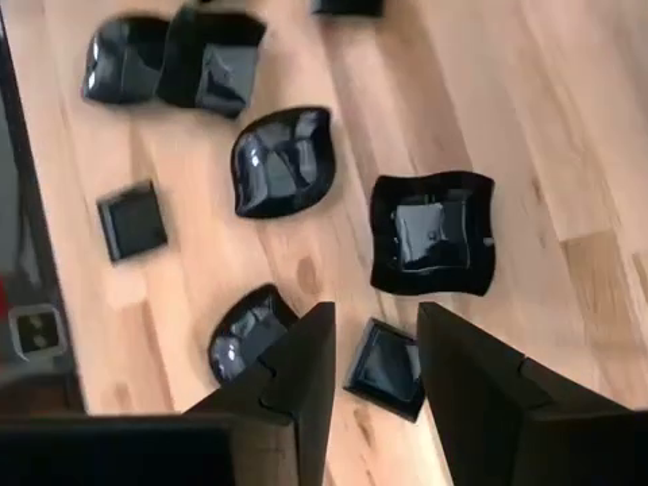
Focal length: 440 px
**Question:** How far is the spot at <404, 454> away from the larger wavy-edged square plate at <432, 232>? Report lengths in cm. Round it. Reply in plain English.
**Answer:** Roughly 18 cm in a straight line.

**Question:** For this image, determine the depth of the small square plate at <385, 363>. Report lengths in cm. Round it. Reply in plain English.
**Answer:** I'd estimate 35 cm.

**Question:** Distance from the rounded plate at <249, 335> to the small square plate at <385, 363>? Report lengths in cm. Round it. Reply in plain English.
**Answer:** Around 11 cm, point to point.

